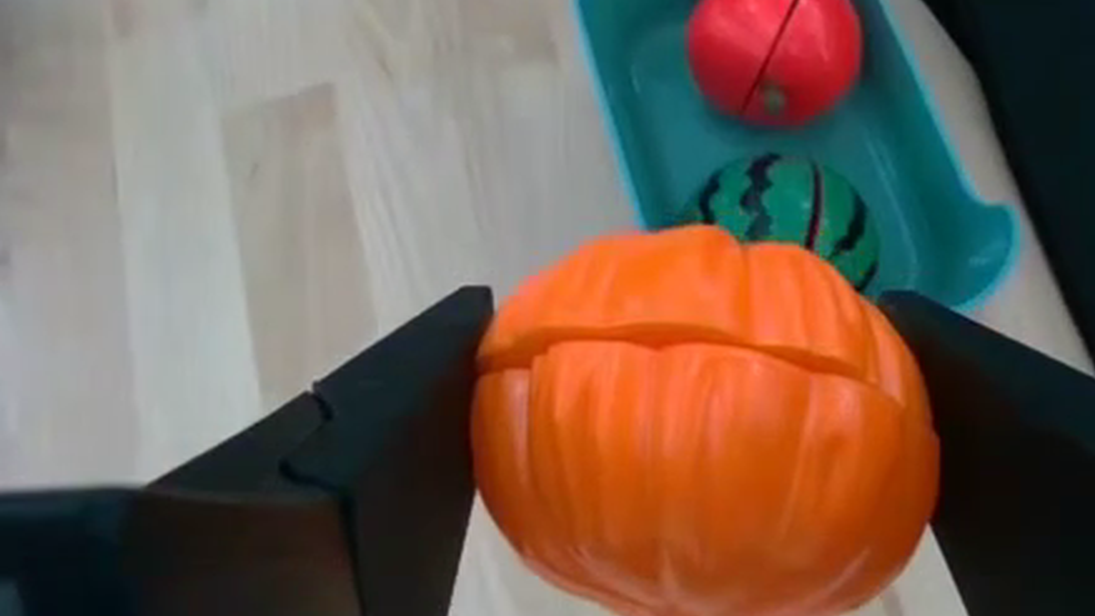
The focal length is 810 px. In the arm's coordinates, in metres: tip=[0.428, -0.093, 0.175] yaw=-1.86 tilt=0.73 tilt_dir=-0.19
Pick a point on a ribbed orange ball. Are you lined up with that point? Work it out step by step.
Ribbed orange ball: pixel (700, 424)
Spot straight below the gripper: (700, 334)
Offset right in the image: about 0.000 m
Offset up in the image: about -0.016 m
Image right, in the arm's axes = (cos(yaw), sin(yaw)) = (cos(-1.86), sin(-1.86)) = (-0.285, -0.958)
Image up, in the arm's axes = (-sin(yaw), cos(yaw)) = (0.958, -0.285)
Move = offset right * image right + offset up * image up = 0.000 * (-0.285, -0.958) + (-0.016) * (0.958, -0.285) = (-0.015, 0.005) m
New position = tip + move = (0.428, -0.093) + (-0.015, 0.005) = (0.413, -0.088) m
Length of the move = sqrt((-0.015)^2 + 0.005^2) = 0.016 m
Lined up (within 0.02 m)? 0.016 < 0.02, so yes
